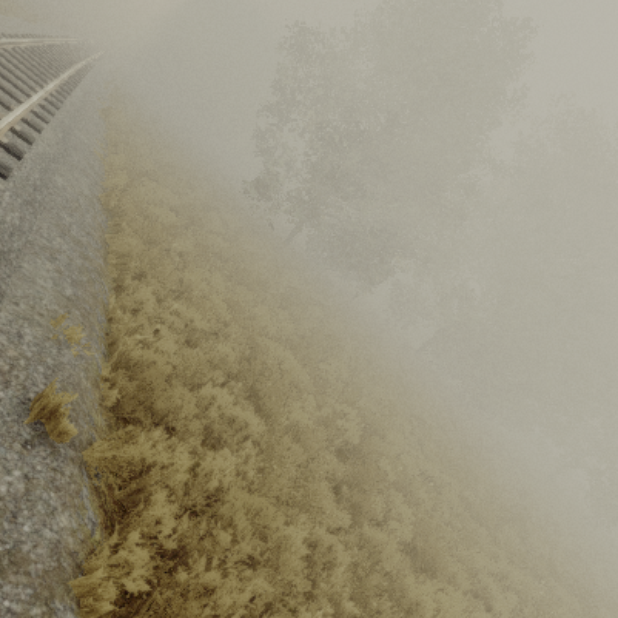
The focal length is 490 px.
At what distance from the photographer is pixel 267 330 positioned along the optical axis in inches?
457

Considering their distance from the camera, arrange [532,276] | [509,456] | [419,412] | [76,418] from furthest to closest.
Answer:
1. [532,276]
2. [509,456]
3. [419,412]
4. [76,418]

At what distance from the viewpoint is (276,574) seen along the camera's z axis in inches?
181

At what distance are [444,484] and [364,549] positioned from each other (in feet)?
20.6

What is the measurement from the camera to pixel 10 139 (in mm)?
7668

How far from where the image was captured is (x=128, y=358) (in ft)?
19.2

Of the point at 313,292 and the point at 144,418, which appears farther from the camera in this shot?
the point at 313,292

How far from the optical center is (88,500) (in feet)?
11.4

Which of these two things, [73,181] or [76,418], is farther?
[73,181]

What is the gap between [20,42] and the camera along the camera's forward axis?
15238mm

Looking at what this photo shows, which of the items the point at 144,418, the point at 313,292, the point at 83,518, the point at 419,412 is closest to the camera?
the point at 83,518

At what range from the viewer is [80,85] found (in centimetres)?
1927

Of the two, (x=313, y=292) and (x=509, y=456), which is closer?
(x=313, y=292)

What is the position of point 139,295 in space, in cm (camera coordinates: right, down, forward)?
(-266, -21, 742)

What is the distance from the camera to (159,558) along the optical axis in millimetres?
3865

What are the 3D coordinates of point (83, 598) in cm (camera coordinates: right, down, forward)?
(-132, 169, 266)

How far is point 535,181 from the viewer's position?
3078 centimetres
